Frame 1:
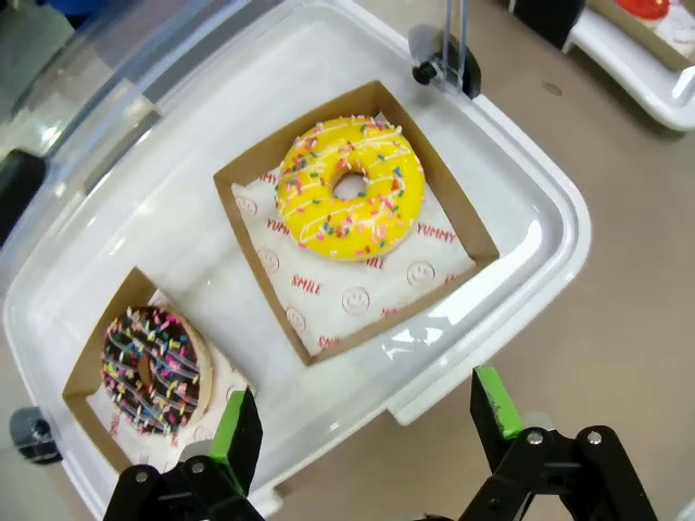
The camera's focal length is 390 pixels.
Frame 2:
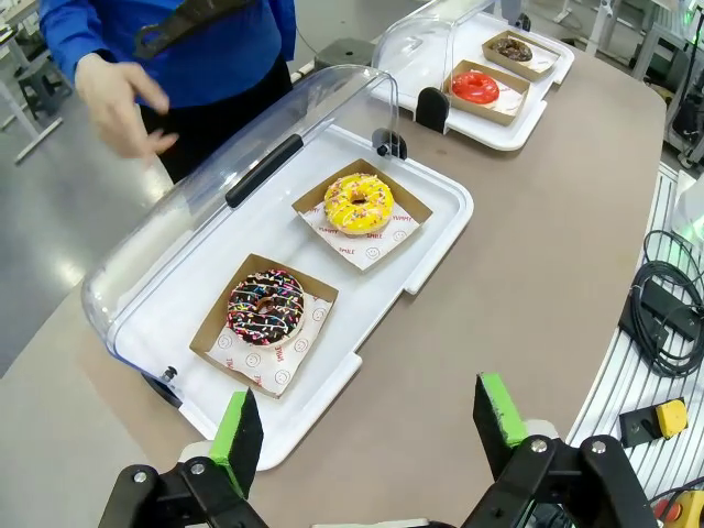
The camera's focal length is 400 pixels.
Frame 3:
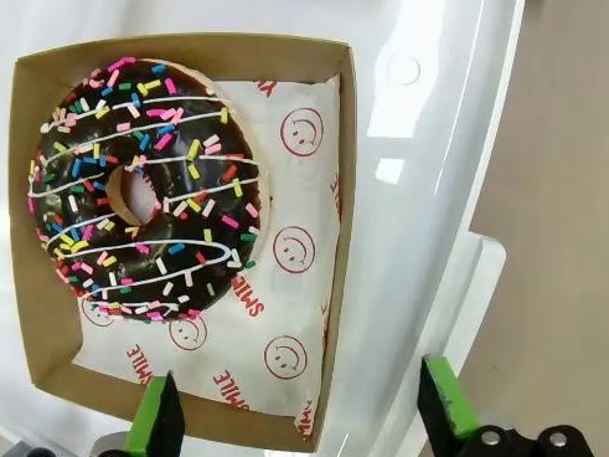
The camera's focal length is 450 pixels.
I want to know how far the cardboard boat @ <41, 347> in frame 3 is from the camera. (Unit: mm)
Approx. 171 millimeters.
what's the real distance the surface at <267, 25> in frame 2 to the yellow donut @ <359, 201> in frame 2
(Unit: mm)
Approx. 422 millimeters.
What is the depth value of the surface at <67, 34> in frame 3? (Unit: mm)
Approx. 164 millimeters.
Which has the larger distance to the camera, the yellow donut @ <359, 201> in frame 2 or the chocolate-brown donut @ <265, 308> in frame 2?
The yellow donut.
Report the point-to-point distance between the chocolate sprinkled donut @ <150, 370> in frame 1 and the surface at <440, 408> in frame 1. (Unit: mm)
Approx. 193 millimeters.
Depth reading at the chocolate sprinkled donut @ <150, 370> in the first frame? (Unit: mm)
Approx. 233 millimeters.
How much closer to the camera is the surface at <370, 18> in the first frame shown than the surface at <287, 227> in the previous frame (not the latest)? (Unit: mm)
281 millimeters.
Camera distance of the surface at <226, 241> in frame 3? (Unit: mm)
Approx. 136 millimeters.
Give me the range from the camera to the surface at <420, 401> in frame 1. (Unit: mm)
Approx. 218 millimeters.
